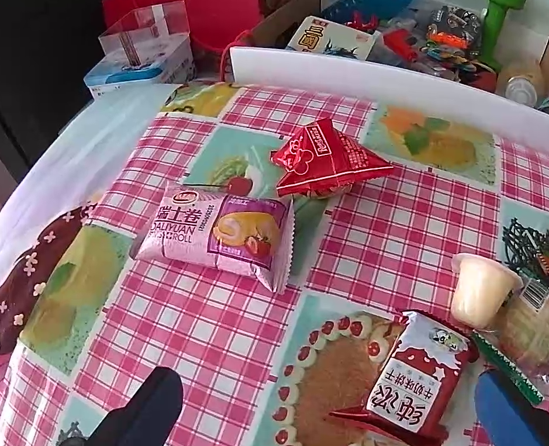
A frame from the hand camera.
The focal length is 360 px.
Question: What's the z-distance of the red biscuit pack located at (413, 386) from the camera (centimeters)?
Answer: 16.2 centimeters.

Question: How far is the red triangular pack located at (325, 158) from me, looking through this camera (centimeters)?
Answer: 22.7 centimeters.

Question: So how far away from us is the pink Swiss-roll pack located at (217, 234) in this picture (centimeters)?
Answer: 22.1 centimeters.

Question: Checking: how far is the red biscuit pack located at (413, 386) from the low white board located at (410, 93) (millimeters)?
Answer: 278 millimeters.

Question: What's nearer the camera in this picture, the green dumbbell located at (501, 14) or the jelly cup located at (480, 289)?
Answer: The jelly cup.

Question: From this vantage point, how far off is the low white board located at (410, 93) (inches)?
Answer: 12.8 inches.

